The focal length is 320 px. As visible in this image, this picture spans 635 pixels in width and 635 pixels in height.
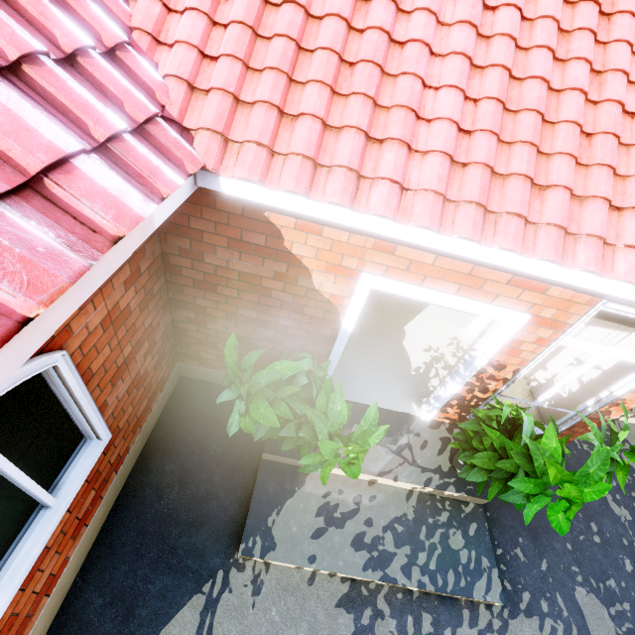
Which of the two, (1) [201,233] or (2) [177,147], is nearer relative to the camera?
(2) [177,147]

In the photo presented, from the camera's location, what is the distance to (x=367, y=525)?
3.77 meters

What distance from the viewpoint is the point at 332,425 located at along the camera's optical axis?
2.62m

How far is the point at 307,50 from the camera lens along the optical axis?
2434 millimetres

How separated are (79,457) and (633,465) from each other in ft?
26.2

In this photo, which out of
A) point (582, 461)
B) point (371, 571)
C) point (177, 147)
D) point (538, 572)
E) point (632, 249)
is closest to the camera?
point (177, 147)

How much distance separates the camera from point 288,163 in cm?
230

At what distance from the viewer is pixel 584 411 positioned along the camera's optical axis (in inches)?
166

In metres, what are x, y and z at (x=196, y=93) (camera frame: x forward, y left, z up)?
(2.33, 0.89, 1.64)

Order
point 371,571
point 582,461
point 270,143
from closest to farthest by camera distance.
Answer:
1. point 270,143
2. point 371,571
3. point 582,461

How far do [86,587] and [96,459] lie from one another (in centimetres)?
133

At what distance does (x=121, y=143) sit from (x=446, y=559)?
4.98 meters

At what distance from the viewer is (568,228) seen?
2480 millimetres

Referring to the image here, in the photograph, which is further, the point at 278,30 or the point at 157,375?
the point at 157,375

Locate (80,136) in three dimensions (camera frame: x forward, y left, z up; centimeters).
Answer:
(163, 122, 93)

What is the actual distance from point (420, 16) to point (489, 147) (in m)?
1.17

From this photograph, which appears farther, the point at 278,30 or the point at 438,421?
the point at 438,421

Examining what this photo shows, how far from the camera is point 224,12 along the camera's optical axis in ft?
7.87

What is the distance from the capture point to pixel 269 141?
2291 mm

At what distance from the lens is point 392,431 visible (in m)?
4.48

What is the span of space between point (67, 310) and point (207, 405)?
3.43m

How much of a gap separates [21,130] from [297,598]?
4.31 m

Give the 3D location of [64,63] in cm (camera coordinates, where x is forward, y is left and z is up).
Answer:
(177, 141, 141)
